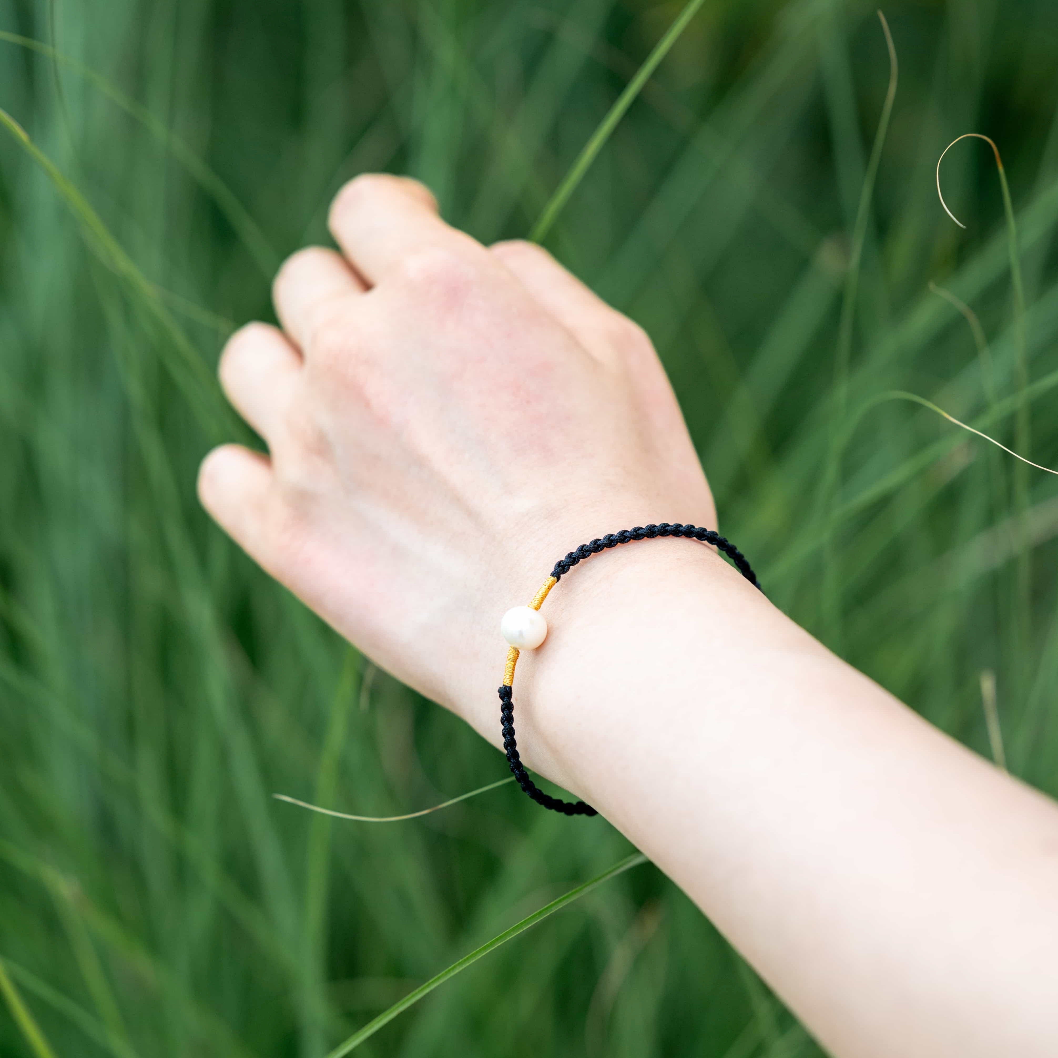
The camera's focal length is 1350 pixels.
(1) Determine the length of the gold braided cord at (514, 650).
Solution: It measures roughly 2.1 cm.
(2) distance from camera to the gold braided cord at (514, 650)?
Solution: I'd estimate 24.2 cm.
